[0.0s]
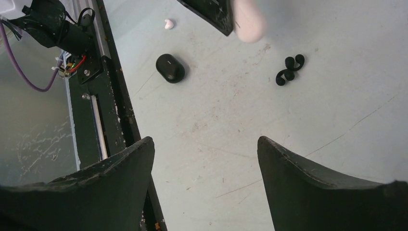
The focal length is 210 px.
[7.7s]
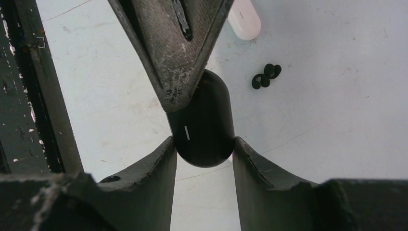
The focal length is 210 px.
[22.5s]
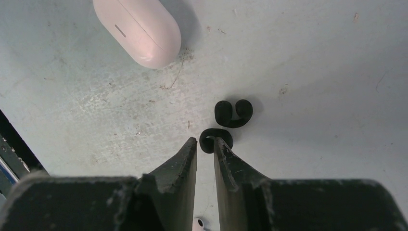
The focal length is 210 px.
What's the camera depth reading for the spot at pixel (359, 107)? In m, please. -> 0.125 m
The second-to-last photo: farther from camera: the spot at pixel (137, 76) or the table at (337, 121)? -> the table at (337, 121)
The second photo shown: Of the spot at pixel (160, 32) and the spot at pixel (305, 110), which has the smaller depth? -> the spot at pixel (160, 32)
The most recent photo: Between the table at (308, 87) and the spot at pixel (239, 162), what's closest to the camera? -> the spot at pixel (239, 162)
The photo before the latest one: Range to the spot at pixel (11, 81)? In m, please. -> 0.238 m
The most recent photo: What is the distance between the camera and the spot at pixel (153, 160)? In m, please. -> 0.204 m
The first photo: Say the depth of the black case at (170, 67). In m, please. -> 0.365 m
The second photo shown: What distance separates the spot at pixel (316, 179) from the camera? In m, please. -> 0.346 m
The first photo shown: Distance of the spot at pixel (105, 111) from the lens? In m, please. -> 0.430 m
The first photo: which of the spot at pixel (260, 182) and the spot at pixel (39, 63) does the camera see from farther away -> the spot at pixel (39, 63)
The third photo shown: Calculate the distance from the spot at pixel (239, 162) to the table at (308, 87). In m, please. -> 0.072 m
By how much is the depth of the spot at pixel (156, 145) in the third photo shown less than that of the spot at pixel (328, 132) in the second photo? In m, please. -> 0.153 m
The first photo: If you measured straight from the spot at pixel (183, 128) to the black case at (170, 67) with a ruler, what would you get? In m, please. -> 0.110 m
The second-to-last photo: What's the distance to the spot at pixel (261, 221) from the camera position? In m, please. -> 0.073 m
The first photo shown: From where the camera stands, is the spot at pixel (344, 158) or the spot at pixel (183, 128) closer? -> the spot at pixel (344, 158)
